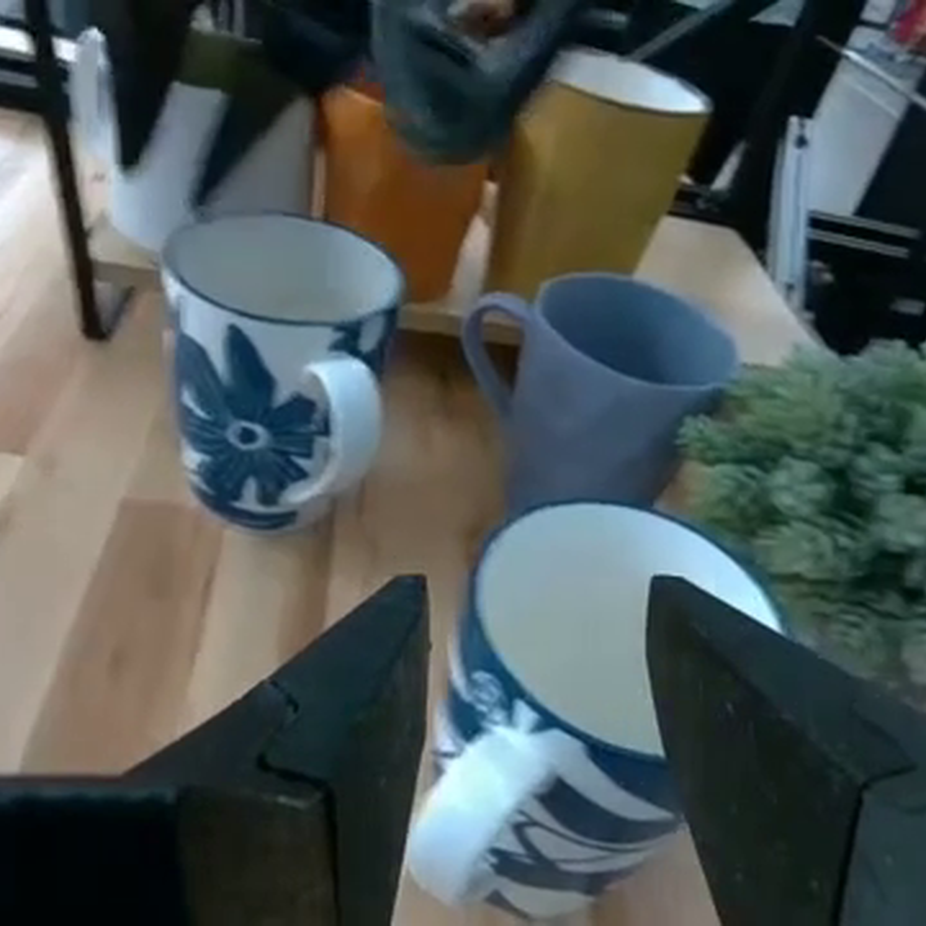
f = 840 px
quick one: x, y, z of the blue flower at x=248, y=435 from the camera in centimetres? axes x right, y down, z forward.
(-8.2, -1.3, 30.3)
